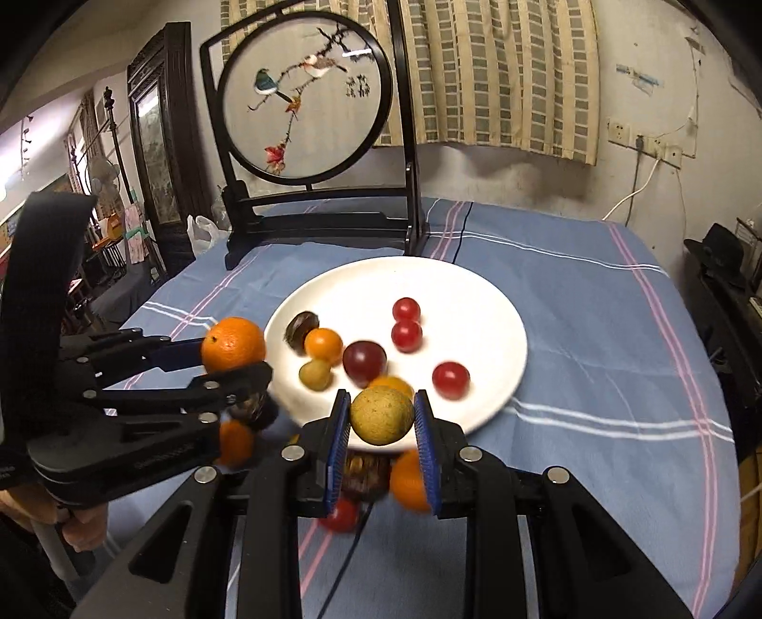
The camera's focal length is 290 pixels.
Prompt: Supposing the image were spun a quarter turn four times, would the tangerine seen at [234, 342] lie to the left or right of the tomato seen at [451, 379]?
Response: left

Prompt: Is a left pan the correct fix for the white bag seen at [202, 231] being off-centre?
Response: yes

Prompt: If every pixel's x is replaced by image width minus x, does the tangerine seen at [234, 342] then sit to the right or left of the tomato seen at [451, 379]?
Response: right

